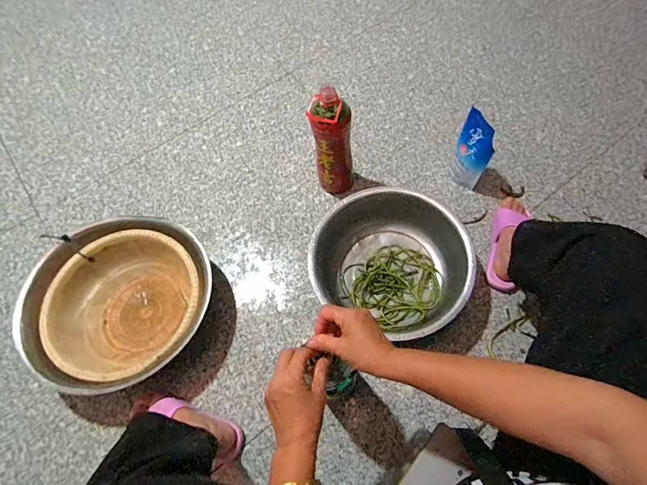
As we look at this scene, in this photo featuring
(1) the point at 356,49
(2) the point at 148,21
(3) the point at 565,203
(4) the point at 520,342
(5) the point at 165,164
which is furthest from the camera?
(2) the point at 148,21

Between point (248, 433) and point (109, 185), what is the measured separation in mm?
736

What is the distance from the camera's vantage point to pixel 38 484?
2.512 feet

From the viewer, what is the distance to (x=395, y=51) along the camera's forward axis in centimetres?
121.5

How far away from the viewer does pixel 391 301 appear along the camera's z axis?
2.806ft

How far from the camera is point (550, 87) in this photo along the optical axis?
3.609 feet

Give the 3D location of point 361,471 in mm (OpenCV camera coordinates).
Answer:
(74, 433, 726)

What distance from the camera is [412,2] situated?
4.290ft

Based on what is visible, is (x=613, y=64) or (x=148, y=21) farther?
(x=148, y=21)

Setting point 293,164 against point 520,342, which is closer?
point 520,342

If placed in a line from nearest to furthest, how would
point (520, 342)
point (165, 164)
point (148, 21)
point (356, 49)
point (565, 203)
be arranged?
point (520, 342) < point (565, 203) < point (165, 164) < point (356, 49) < point (148, 21)

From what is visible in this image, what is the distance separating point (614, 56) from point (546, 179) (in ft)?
1.812

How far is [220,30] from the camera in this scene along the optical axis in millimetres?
1317

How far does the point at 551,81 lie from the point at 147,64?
125.2 centimetres

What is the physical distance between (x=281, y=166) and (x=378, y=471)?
750 millimetres

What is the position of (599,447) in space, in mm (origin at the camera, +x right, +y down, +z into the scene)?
(225, 167, 299)

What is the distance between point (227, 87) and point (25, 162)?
0.590 metres

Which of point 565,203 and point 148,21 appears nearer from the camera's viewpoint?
point 565,203

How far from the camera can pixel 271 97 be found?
1.167 m

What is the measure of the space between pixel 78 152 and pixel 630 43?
66.91 inches

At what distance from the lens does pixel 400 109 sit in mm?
1109

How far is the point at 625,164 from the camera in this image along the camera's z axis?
3.208ft

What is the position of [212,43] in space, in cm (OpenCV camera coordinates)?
(-36.0, -65.1, 129.0)
